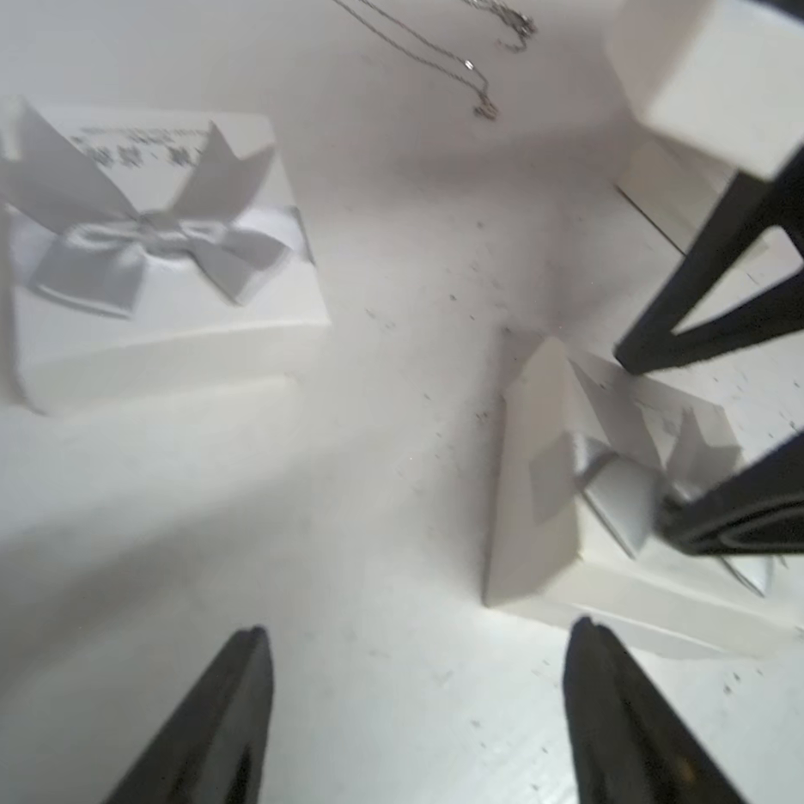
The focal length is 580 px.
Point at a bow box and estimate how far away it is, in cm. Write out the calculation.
Position in the image: (160, 254)
Endpoints: (130, 108), (178, 391)
Size in pixels = √((178 - 130)² + (391 - 108)²) = 287 px
Physical size ≈ 7.8 cm
Distance from the camera = focal length · physical size / size in pixels = 580 · 7.8 / 287 = 15.8 cm
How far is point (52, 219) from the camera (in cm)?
14.1
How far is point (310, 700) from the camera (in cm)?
15.0
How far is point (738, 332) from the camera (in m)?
0.185
